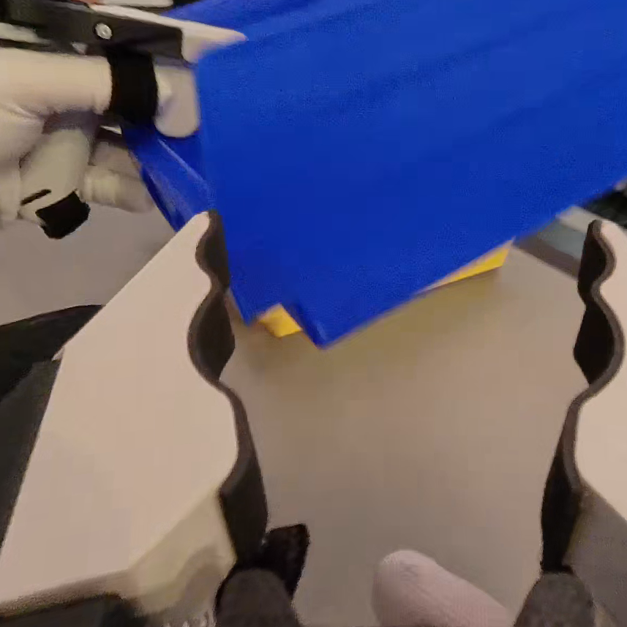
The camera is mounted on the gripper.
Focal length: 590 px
How much further from the lens than point (347,17) is point (55,314), in cm? No need to be exact. Tell me briefly.
=> The distance from the camera to point (55,314) exceeds that to point (347,17) by 31 cm.
How much further from the lens than point (344,245) is point (553,326), in cm? No need to be exact. Tell me briefly.
=> The distance from the camera to point (553,326) exceeds that to point (344,245) by 33 cm.
How much further from the lens than point (600,293) is point (1,42), in cm? No need to be exact. Tell me briefly.
=> The distance from the camera to point (1,42) exceeds that to point (600,293) by 19 cm.
What's the length of the vector from point (1,42) to point (344,245), in cm? No need to be exact. Tell me briefly.
=> A straight line from point (1,42) to point (344,245) would be 21 cm long.
How far away does point (83,243) sit from the point where this was shot, in cm? No need to be exact. Tell me briefly.
=> Looking through the camera, point (83,243) is about 58 cm away.
